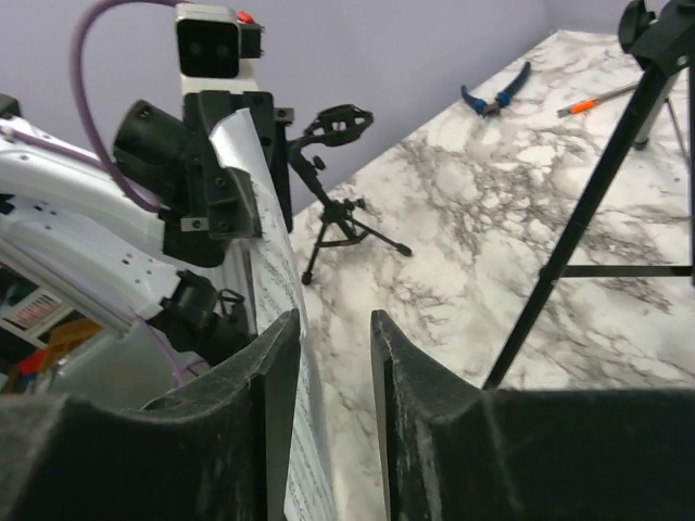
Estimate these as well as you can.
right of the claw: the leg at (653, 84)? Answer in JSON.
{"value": true}
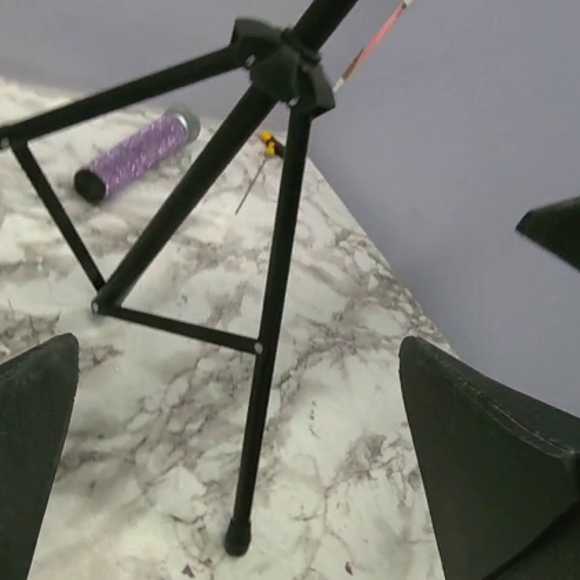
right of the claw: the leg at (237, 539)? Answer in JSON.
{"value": false}
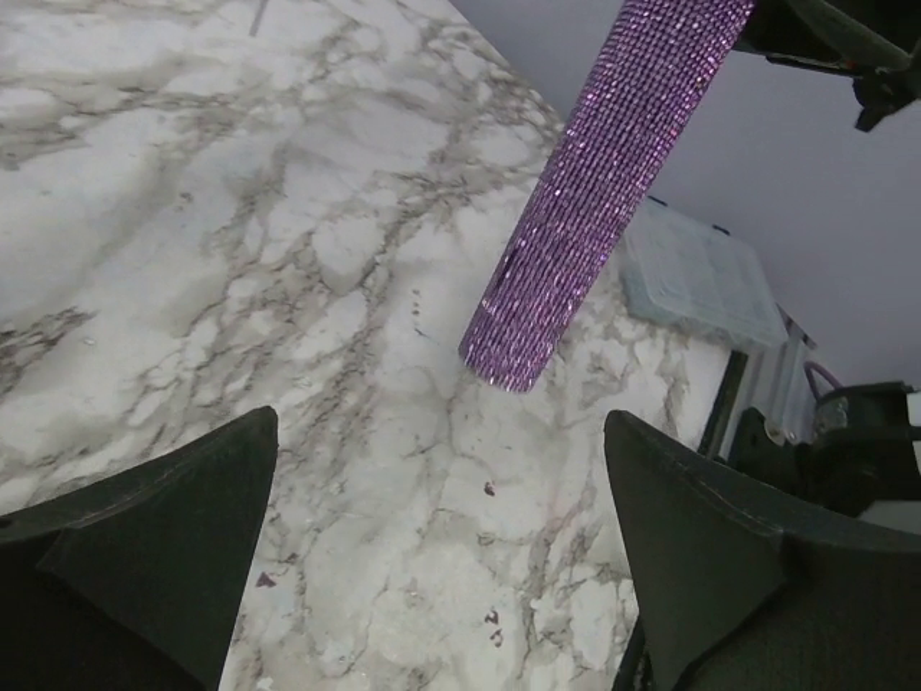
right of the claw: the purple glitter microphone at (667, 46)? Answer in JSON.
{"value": true}
